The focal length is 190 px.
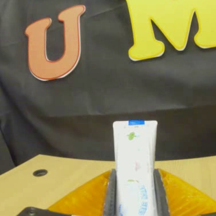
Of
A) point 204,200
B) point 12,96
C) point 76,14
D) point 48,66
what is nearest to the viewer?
point 204,200

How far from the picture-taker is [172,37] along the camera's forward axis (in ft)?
1.57

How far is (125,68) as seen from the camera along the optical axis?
0.57m

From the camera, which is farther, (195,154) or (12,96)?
(12,96)

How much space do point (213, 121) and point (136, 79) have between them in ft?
0.91

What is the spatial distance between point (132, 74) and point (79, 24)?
11.99 inches

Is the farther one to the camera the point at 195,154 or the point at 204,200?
the point at 195,154

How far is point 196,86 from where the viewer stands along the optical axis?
472mm

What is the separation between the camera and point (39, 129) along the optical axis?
2.550 feet

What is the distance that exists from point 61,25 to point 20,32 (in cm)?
30.0

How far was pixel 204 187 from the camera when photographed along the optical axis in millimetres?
335

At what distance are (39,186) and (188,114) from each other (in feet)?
1.68

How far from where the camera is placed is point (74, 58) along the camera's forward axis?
2.115ft

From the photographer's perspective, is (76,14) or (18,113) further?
(18,113)

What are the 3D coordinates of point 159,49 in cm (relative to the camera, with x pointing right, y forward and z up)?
(15.1, 50.6, 19.7)

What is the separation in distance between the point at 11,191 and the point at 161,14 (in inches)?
30.49

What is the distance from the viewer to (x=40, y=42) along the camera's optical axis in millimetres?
718

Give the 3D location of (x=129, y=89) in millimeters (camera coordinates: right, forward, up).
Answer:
(66, 572, 65)

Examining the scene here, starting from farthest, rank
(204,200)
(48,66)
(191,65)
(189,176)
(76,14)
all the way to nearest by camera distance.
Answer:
(48,66) → (76,14) → (191,65) → (189,176) → (204,200)

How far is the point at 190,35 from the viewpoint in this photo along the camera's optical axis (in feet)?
1.48

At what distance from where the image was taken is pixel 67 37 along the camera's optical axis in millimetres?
654

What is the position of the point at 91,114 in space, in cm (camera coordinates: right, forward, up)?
(-5.8, 64.0, -2.8)

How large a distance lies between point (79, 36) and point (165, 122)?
0.46m
